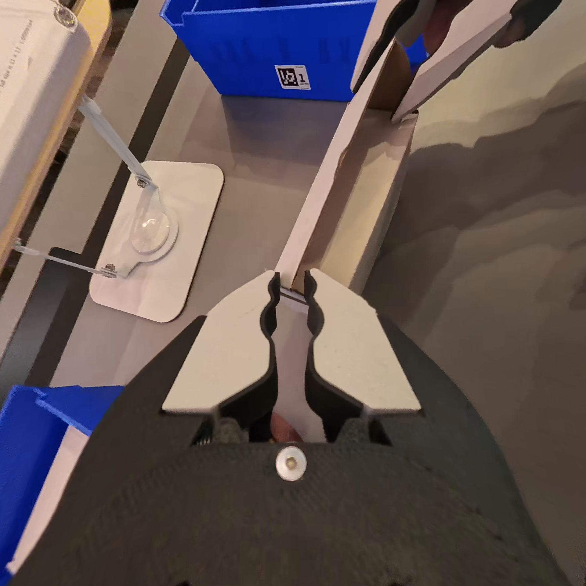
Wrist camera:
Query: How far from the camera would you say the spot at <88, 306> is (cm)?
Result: about 35.6 centimetres
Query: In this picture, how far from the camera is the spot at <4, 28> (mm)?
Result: about 172 millimetres
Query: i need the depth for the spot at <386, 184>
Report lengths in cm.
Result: about 16.3 centimetres
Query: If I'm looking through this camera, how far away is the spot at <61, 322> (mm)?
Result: about 364 millimetres
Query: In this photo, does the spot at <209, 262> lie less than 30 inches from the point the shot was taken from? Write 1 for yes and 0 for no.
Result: 1
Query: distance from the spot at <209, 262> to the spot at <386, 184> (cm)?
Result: about 23.2 centimetres
